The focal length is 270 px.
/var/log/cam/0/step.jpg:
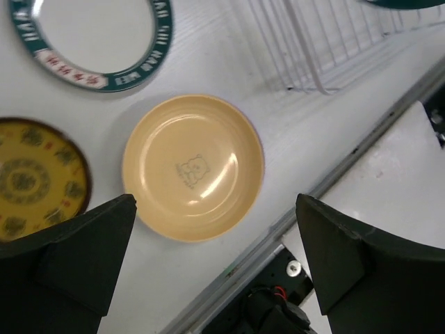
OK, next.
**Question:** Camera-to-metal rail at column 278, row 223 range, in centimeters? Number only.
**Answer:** 45.9

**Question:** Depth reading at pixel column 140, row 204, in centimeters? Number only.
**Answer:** 35.3

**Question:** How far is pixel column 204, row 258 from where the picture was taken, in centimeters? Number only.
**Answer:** 41.8

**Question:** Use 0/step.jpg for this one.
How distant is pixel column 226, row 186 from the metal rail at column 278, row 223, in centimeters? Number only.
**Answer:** 12.0

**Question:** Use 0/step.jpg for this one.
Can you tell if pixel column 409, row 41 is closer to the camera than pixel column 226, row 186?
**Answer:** no

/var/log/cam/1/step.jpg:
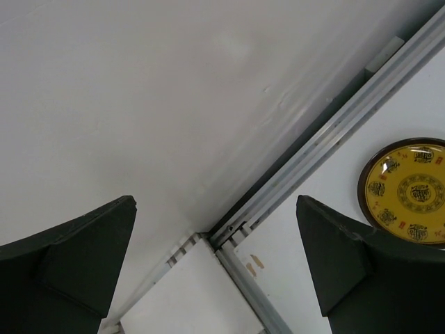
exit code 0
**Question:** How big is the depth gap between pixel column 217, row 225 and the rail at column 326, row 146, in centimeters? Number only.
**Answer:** 10.5

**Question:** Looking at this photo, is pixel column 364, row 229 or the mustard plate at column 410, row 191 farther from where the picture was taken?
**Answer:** mustard plate at column 410, row 191

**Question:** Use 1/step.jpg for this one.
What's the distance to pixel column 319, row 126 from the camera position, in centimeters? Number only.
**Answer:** 52.2

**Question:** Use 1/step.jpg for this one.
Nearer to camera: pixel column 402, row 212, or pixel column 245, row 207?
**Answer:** pixel column 402, row 212

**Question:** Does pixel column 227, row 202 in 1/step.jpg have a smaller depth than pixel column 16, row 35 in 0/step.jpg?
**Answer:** no

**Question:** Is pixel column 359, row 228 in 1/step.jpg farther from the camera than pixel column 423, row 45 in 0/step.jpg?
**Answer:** no

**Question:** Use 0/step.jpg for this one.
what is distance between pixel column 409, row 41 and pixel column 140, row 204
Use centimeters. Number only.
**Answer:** 58.1

